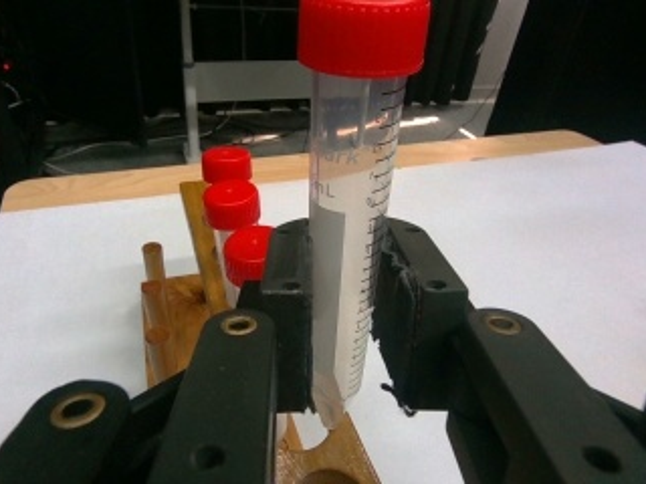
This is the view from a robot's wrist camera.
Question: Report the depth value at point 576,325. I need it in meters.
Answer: 0.319 meters, roughly.

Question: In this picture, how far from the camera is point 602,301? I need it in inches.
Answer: I'd estimate 13.6 inches.

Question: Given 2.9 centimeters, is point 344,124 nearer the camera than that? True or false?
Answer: false

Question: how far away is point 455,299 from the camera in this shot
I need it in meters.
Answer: Estimated at 0.074 meters.

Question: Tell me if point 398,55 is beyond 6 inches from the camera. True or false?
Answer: false

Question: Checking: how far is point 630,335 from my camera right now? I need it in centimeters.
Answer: Looks like 31.6 centimeters.

